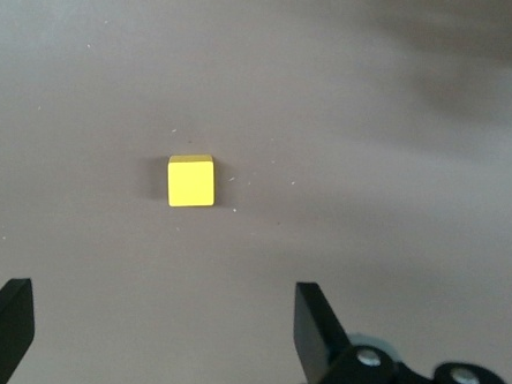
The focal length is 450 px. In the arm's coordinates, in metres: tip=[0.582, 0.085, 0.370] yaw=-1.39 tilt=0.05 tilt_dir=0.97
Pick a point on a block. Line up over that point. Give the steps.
Block: pixel (190, 174)
Spot straight below the gripper: (196, 162)
Offset right in the picture ≈ -0.006 m
Offset up in the picture ≈ -0.013 m
Picture right, in the arm's axes = (cos(yaw), sin(yaw)) = (cos(-1.39), sin(-1.39)) = (0.180, -0.984)
Picture up, in the arm's axes = (-sin(yaw), cos(yaw)) = (0.984, 0.180)
Move = offset right × picture right + offset up × picture up = -0.006 × (0.180, -0.984) + (-0.013) × (0.984, 0.180) = (-0.014, 0.004) m
Goal = tip + move = (0.582, 0.085) + (-0.014, 0.004) = (0.568, 0.089) m
Distance to move = √((-0.014)² + 0.004²) = 0.015 m
Already lined up (within 0.02 m)? 0.015 < 0.02, so yes
